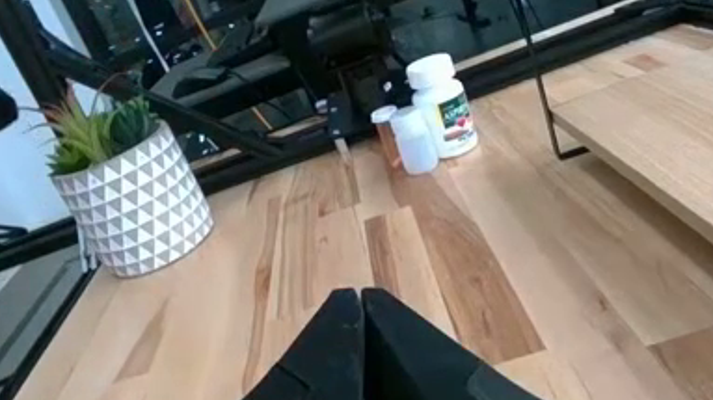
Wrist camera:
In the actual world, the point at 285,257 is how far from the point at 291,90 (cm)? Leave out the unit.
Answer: 61.9
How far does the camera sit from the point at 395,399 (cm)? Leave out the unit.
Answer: 7.8
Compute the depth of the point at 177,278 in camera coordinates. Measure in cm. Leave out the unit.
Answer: 56.6
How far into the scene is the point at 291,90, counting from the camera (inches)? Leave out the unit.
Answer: 43.0
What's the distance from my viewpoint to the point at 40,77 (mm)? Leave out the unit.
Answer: 676
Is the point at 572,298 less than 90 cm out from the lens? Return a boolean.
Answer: true
